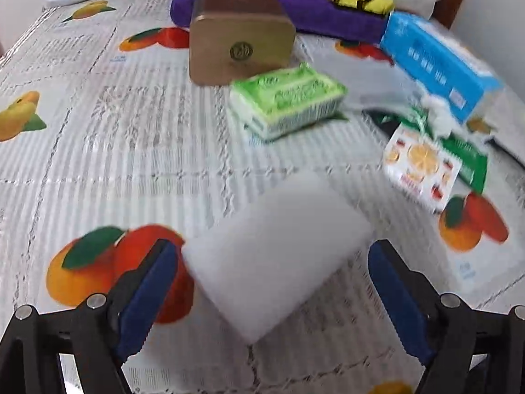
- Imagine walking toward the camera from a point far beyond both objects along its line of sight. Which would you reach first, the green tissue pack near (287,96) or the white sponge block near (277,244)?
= the green tissue pack
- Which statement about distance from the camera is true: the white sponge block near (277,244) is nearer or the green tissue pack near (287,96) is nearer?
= the white sponge block is nearer
